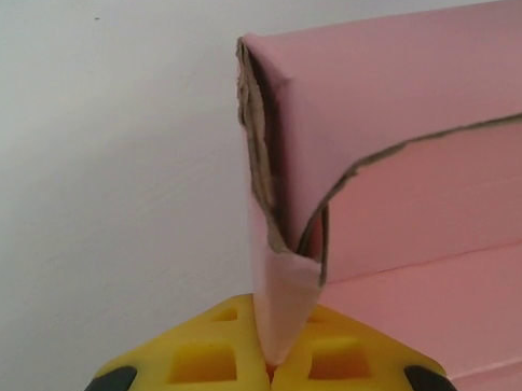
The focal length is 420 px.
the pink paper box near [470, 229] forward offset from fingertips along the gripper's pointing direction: 5.4 centimetres
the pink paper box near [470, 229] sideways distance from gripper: Right 7.3 centimetres
